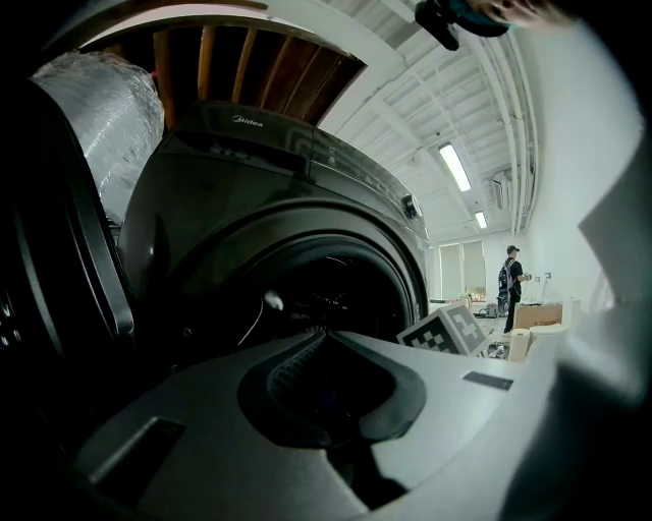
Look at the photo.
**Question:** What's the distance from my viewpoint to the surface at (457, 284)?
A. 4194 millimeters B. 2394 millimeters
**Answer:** A.

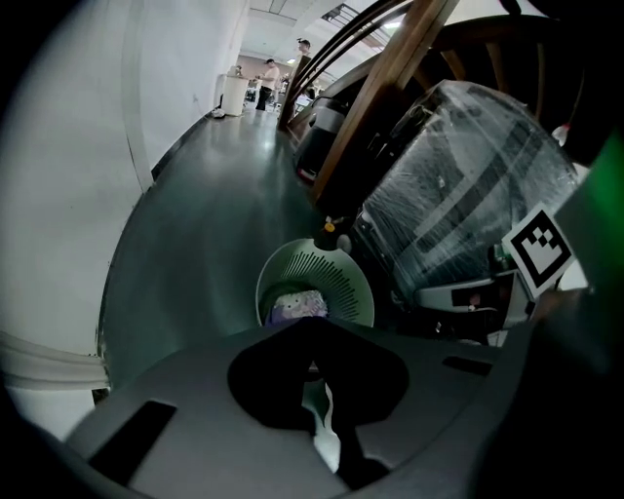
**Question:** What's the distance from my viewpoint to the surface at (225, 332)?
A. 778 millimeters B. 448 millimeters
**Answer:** B.

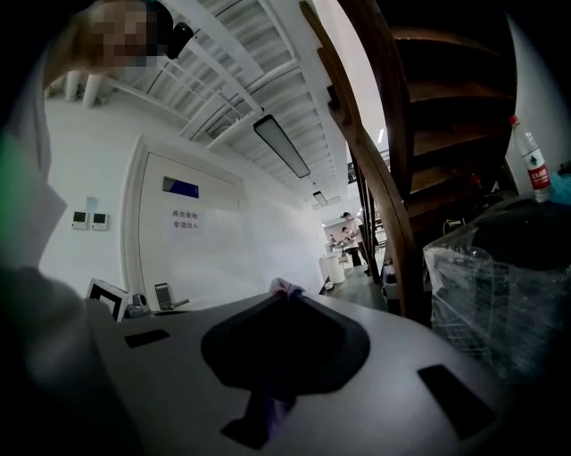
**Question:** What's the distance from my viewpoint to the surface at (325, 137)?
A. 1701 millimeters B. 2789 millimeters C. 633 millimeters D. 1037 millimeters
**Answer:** A.

